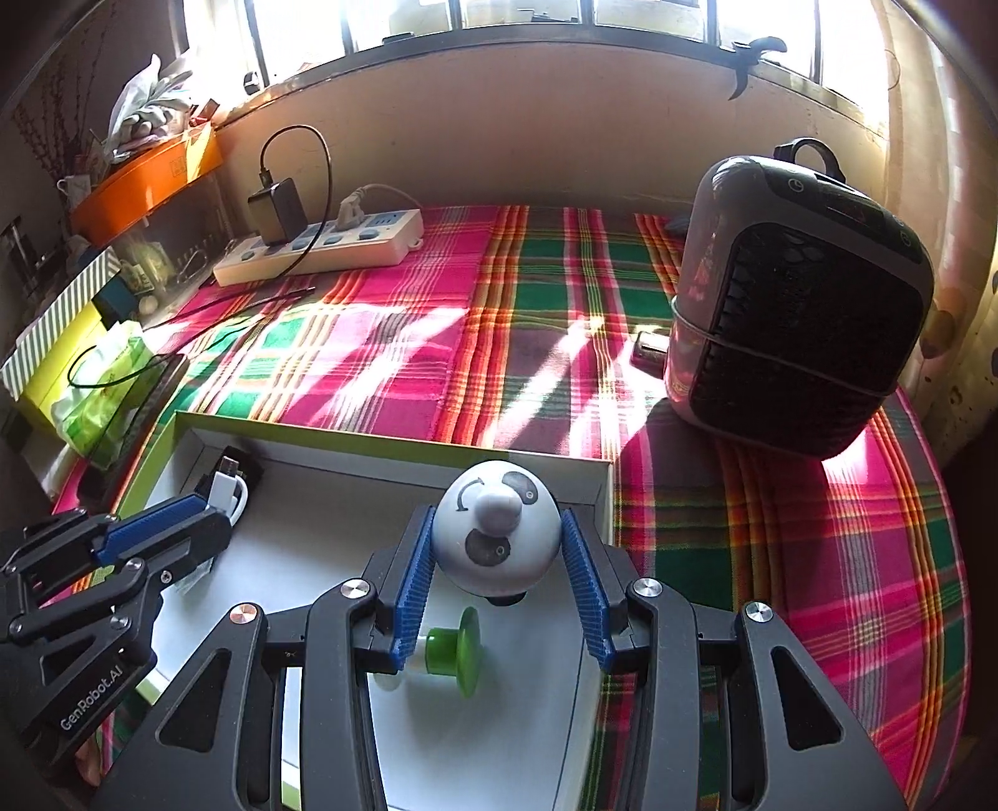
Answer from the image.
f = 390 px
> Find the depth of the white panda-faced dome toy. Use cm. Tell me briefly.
Looks like 10.4 cm.
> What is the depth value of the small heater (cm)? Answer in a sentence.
It's about 10.0 cm away.
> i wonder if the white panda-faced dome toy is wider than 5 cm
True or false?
False
